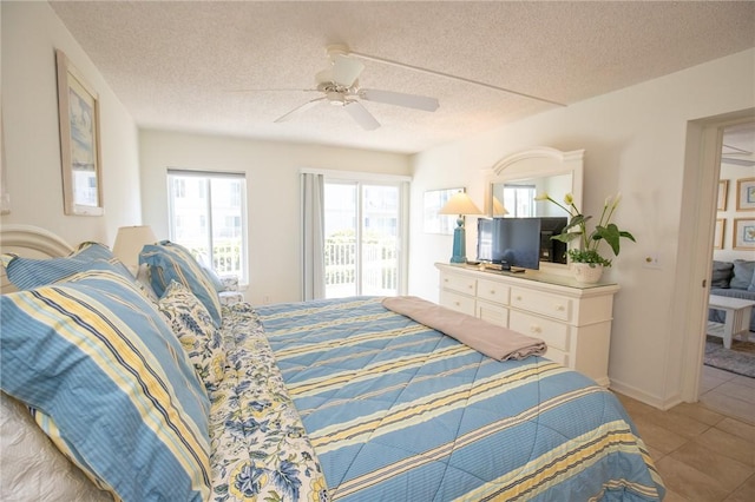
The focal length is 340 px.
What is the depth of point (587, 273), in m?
2.635
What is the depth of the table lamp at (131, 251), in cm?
233.6
